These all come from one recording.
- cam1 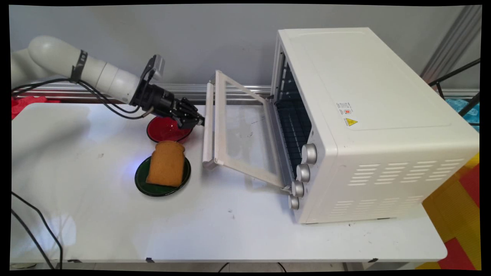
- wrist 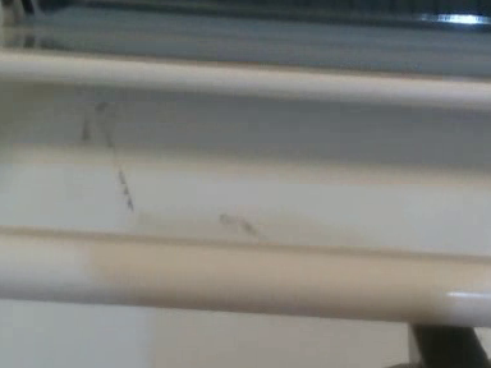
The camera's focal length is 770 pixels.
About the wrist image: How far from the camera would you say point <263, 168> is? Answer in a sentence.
It's about 16.1 inches away.
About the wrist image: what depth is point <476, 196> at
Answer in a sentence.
Its depth is about 15.5 inches.
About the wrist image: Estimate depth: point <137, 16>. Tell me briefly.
16.4 inches or so.
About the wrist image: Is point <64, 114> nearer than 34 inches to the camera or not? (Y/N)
Y.
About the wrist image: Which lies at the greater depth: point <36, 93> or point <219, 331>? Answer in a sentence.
That's point <36, 93>.
